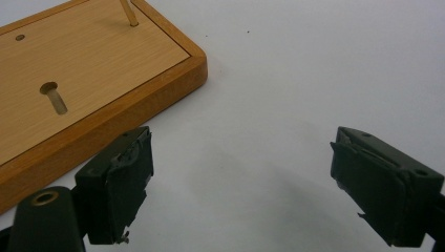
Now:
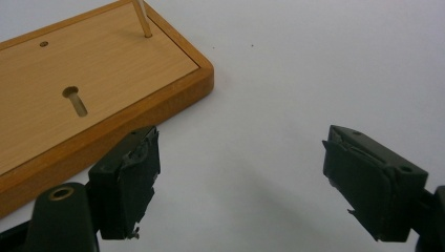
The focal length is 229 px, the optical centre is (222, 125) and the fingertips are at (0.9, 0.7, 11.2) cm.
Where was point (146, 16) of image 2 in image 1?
[131, 4]
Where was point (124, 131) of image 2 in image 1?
[109, 129]
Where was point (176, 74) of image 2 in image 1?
[165, 64]
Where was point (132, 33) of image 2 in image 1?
[117, 22]
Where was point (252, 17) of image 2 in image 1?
[247, 2]
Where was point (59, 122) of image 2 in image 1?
[35, 121]
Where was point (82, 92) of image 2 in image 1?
[61, 88]
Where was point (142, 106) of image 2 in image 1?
[127, 100]
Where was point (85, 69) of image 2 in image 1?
[65, 63]
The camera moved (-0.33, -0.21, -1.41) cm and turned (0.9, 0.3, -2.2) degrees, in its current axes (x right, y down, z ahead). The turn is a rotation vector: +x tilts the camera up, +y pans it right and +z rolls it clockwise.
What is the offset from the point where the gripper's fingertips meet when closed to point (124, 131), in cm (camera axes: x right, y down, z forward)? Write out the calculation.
Same point in image 1: (109, 129)
Lens distortion: small
With the camera's turn undone = (109, 129) rotated by (-0.9, -0.3, 2.2) degrees = (107, 128)
Disparity in x = 107 - 124 = -17 px
Pixels from centre = 107 - 222 = -115 px
Depth = (focal length * move right - pixels from centre * move ahead) / disparity = (229 * (-0.33) - (-115) * (-1.41)) / (-17) = (-75.57 - 162.15) / (-17) = -237.72 / (-17) = 14.0 cm
Right of the camera = (x - centre x) * depth / focal length = (124 - 222) * 14.0 / 229 = -6.0 cm
Down from the camera = (y - centre y) * depth / focal length = (131 - 125) * 14.0 / 229 = 0.4 cm
Offset = (right, down, depth) - fingertips = (-6.0, 0.4, 14.0) - (0.9, 0.7, 11.2) = (-6.9, -0.3, 2.8) cm
If I closed now, would that point be between the fingertips? no
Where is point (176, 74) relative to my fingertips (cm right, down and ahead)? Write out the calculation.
Same point in image 1: (165, 64)
Lens distortion: small
With the camera's turn undone = (165, 64) rotated by (-0.9, -0.3, 2.2) degrees = (166, 66)
Disparity in x = 166 - 176 = -10 px
Pixels from centre = 166 - 222 = -56 px
Depth = (focal length * move right - pixels from centre * move ahead) / disparity = (229 * (-0.33) - (-56) * (-1.41)) / (-10) = (-75.57 - 78.96) / (-10) = -154.53 / (-10) = 15.5 cm
Right of the camera = (x - centre x) * depth / focal length = (176 - 222) * 15.5 / 229 = -3.1 cm
Down from the camera = (y - centre y) * depth / focal length = (74 - 125) * 15.5 / 229 = -3.5 cm
Offset = (right, down, depth) - fingertips = (-3.1, -3.5, 15.5) - (0.9, 0.7, 11.2) = (-4.0, -4.2, 4.3) cm
If I closed now, would that point be between the fingertips? no
